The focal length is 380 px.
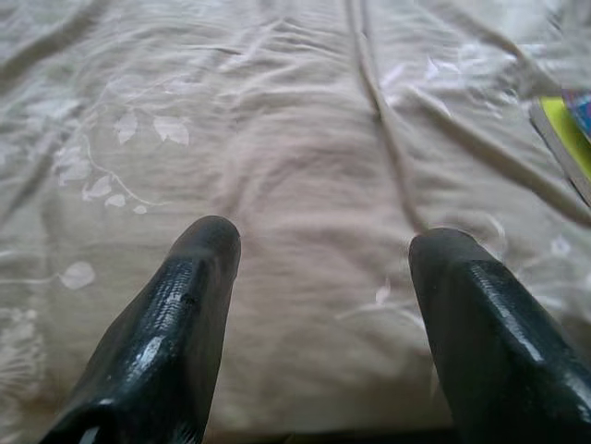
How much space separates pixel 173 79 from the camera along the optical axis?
38.2cm

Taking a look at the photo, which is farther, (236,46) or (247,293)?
(236,46)

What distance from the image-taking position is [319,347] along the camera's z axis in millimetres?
259

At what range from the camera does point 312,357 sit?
25.6 centimetres

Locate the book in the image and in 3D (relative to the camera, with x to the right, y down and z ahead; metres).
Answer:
[569,129], at (0.268, -0.088, 0.353)

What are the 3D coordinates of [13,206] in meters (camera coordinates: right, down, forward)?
(-0.230, -0.011, 0.301)

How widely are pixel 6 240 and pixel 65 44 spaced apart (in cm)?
23.8

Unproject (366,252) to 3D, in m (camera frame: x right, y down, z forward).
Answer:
(0.056, 0.025, 0.290)

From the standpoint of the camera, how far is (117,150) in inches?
13.10

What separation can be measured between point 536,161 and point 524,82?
10.8cm

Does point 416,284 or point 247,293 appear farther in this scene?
point 247,293

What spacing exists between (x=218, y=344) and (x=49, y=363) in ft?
0.783

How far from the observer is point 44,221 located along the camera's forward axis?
0.972 feet

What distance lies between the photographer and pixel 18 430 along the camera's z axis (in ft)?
0.817

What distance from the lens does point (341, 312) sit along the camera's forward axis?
268mm

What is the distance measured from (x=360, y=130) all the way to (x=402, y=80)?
0.283 feet

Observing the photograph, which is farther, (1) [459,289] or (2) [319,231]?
(2) [319,231]

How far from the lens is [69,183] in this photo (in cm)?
31.4
